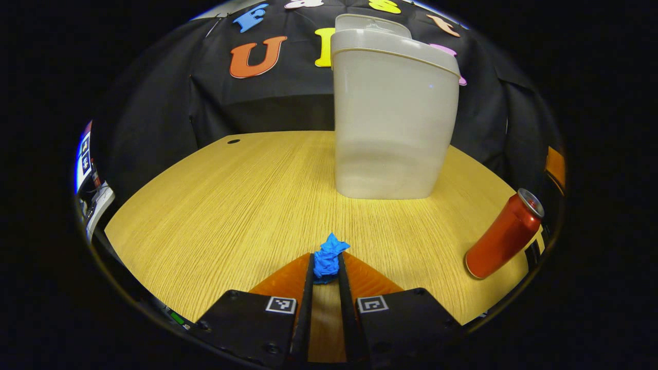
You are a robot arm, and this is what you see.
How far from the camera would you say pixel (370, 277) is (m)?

around 0.098 m

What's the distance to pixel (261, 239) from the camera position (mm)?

around 177 mm

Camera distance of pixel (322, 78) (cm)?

around 51.4 cm

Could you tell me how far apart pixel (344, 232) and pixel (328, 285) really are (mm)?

around 78 mm

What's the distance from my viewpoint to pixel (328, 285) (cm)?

around 13.1 cm

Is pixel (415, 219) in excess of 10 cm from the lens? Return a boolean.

true

